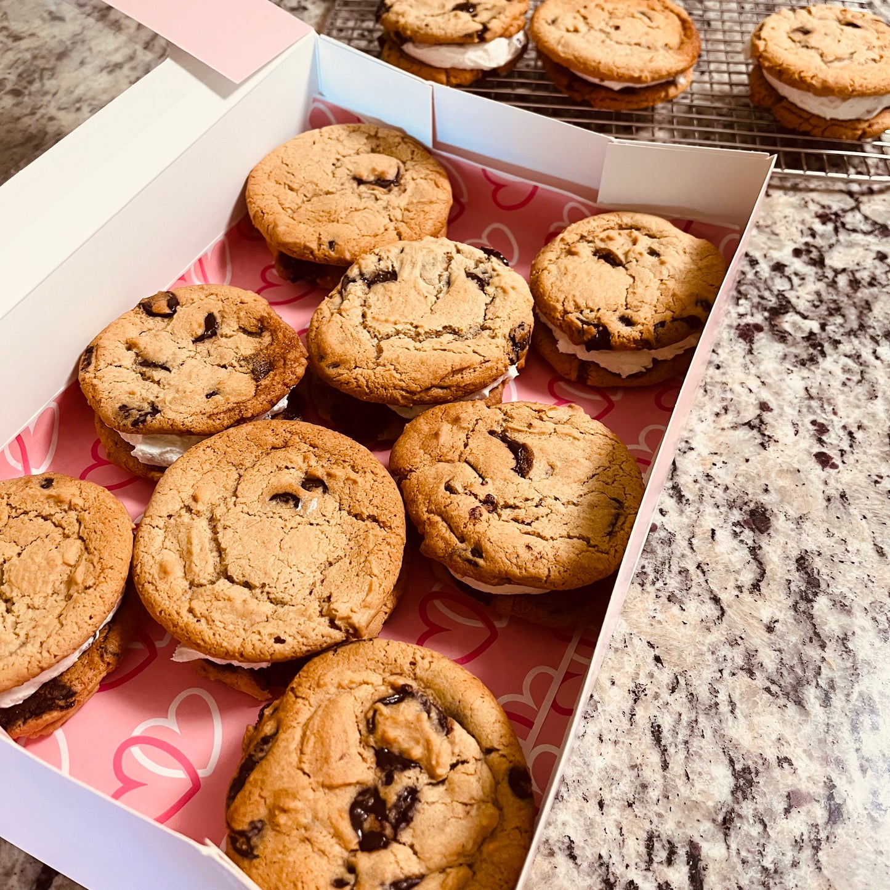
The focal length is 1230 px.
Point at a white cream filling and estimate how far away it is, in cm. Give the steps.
Pixel: (176, 441)
Edge pixels: (132, 454), (287, 406)
Apparent size = √((287 - 132)² + (454 - 406)²) = 162 px
Real size ≈ 5.5 cm
Distance = focal length × real size / apparent size = 1230 × 5.5 / 162 = 41.8 cm
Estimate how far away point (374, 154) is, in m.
0.489
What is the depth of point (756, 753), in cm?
36.7
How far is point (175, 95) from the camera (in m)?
0.448
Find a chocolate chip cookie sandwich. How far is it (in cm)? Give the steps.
Pixel: (269, 546)
Edge pixels: (141, 596), (397, 495)
Apparent size = √((397 - 141)² + (596 - 495)²) = 275 px
Real size ≈ 8.5 cm
Distance = focal length × real size / apparent size = 1230 × 8.5 / 275 = 38.0 cm
